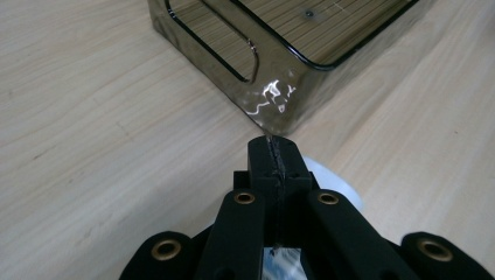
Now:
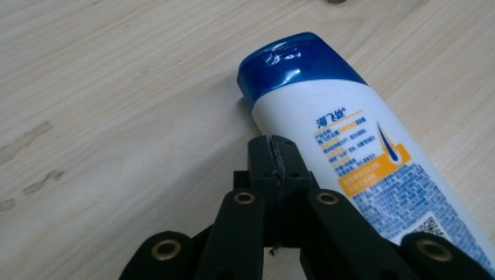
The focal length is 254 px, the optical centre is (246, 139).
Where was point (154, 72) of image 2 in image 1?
[99, 233]
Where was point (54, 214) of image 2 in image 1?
out of view
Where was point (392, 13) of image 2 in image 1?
[328, 146]
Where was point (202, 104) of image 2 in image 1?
hidden
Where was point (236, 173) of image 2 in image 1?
on the gripper
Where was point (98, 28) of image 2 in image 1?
[39, 185]
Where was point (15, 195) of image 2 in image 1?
out of view
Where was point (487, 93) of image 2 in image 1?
[412, 222]
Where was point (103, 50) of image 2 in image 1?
[43, 211]
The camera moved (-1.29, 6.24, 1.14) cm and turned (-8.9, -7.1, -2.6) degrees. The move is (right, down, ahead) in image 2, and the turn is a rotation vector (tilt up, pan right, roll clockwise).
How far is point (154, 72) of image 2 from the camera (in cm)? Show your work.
Match in image 1: (99, 233)
Lens distortion: small
With the camera's turn undone = (99, 233) rotated by (8.9, 7.1, 2.6) degrees = (140, 181)
Disparity in y = 181 - 72 = 109 px
Pixels from centre = 181 - 139 = 42 px
Depth = (focal length · move down - pixels from centre · move ahead) / disparity = (254 · 6.24 - 42 · 1.14) / 109 = (1584.96 - 47.88) / 109 = 1537.08 / 109 = 14.1 cm
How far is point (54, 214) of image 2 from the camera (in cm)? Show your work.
Match in image 1: out of view, so can't triangulate
Depth by eye ≈ 11.5 cm
